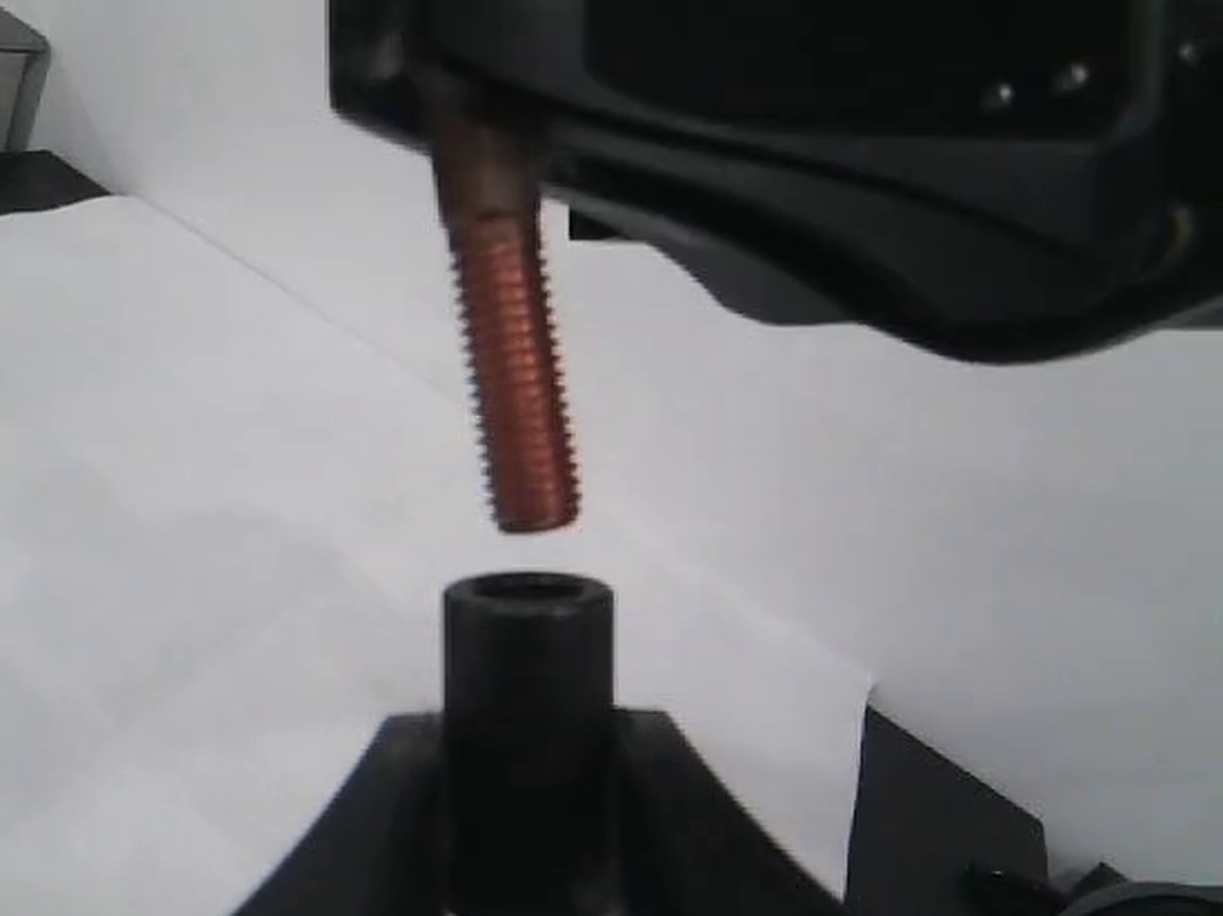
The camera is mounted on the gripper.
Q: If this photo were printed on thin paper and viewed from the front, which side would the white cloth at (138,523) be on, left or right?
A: left
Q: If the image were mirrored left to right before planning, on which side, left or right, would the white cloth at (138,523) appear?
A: right
